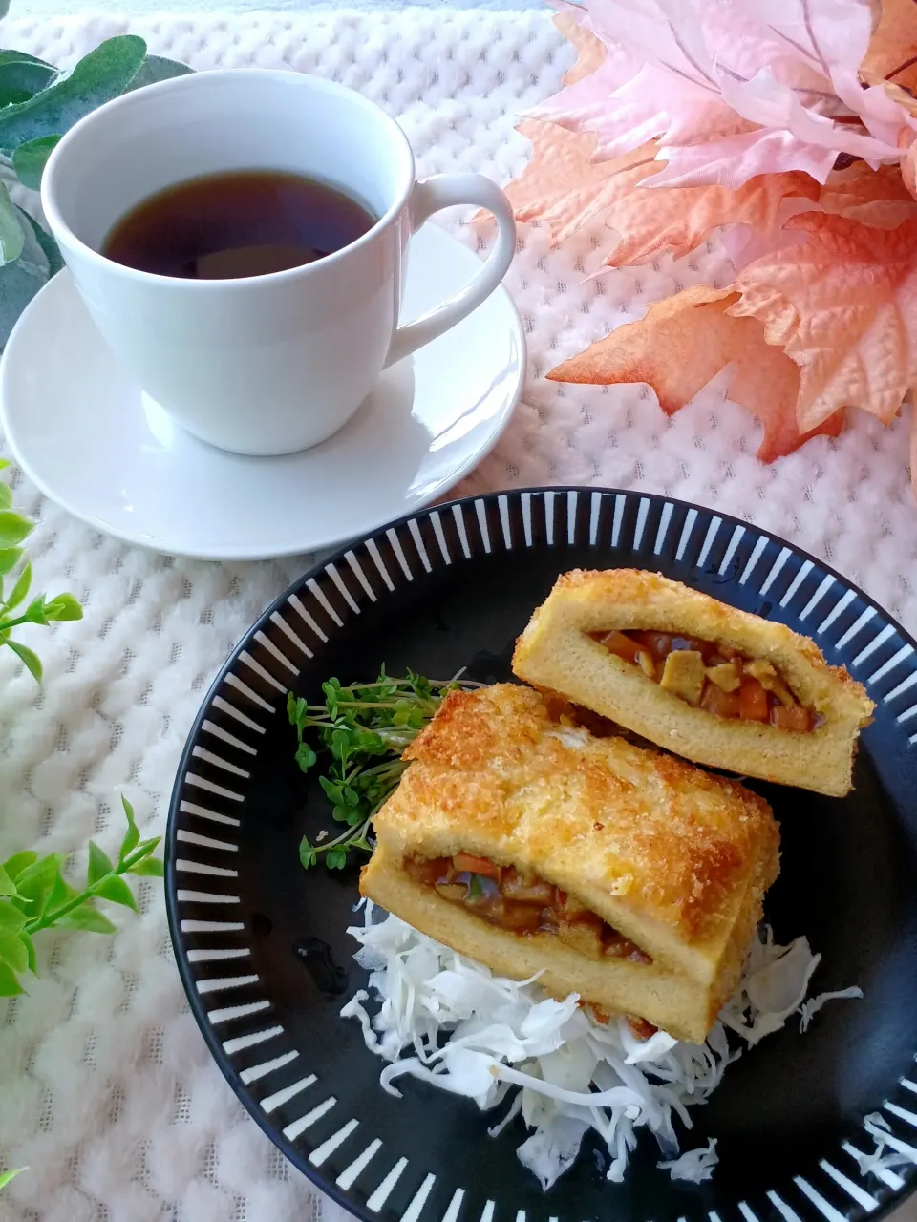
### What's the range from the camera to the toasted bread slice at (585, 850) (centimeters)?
32.7 cm

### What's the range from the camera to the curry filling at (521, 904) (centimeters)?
33.4 cm

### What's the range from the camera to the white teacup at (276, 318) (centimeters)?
35.4 cm

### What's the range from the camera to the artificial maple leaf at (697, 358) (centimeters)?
41.6 cm

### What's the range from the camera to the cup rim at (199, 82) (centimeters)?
39.3 cm

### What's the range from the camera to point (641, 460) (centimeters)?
41.8 cm

